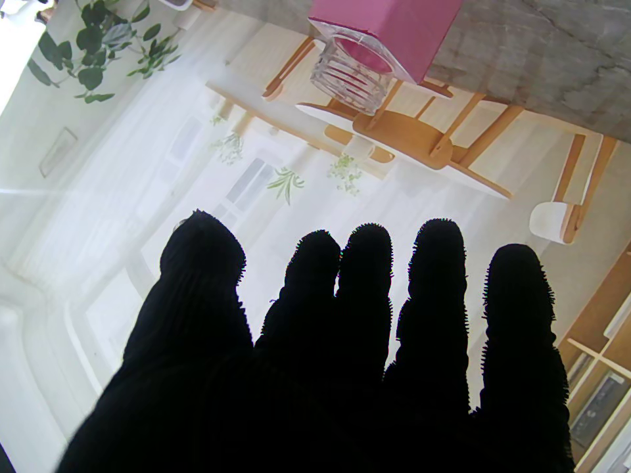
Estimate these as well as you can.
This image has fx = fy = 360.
Tell me if pixel column 103, row 353 is farther away than pixel column 480, row 171. True or false?
true

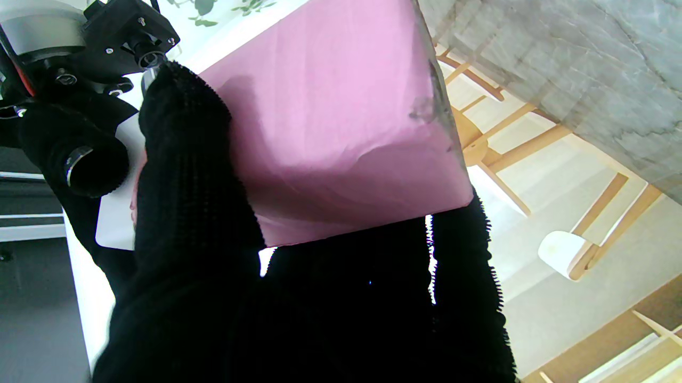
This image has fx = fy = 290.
Tell me if pixel column 533, row 181 is farther away than pixel column 59, row 304. True or false?
false

